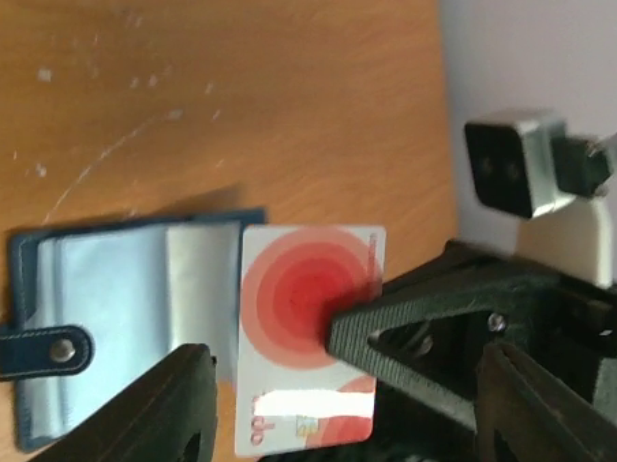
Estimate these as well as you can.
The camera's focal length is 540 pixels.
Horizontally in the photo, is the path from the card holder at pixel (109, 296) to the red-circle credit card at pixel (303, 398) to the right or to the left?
right

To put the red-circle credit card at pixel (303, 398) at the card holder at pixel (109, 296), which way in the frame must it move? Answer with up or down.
up

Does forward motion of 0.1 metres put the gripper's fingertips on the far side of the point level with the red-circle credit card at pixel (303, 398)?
yep

